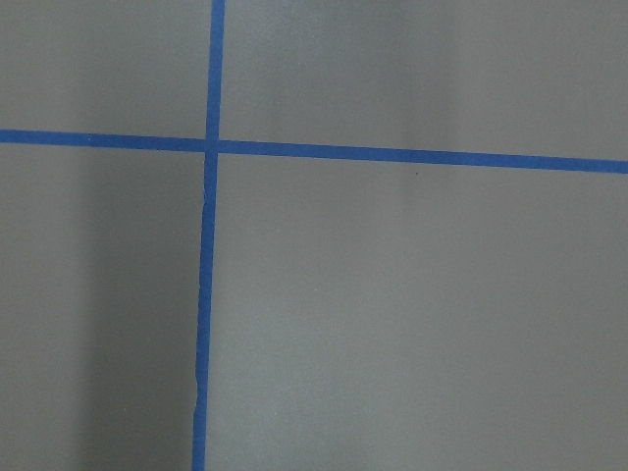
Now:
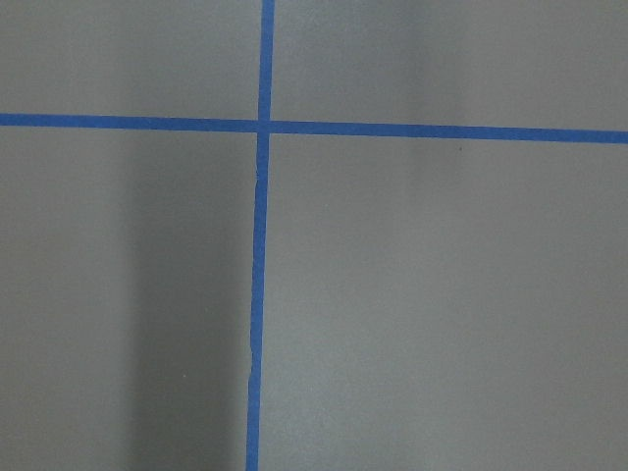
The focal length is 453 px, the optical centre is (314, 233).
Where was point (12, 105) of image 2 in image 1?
out of view
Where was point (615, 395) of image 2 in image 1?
[568, 424]
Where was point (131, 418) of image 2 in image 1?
[68, 453]
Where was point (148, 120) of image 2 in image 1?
[88, 136]
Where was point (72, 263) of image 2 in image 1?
[3, 288]
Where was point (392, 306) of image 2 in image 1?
[345, 334]
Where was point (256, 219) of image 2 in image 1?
[203, 243]
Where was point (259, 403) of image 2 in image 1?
[205, 436]
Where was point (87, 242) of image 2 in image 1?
[20, 266]
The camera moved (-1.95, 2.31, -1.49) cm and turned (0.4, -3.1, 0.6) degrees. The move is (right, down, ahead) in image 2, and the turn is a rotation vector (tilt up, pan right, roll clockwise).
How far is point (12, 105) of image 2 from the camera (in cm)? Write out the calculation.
In image 1: out of view, so can't triangulate
Estimated depth ≈ 37.4 cm
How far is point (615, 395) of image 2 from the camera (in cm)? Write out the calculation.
In image 1: (568, 424)
Lens distortion: small
Without the rotation = (568, 424) rotated by (-0.4, 3.1, -0.6) degrees = (604, 431)
Parallax in y = 431 - 395 = 36 px
Pixels from centre = 431 - 233 = 198 px
Depth = (focal length * move down - pixels from centre * move ahead) / parallax = (453 * 2.31 - 198 * (-1.49)) / 36 = (1046.43 - (-295.02)) / 36 = 1341.45 / 36 = 37.3 cm
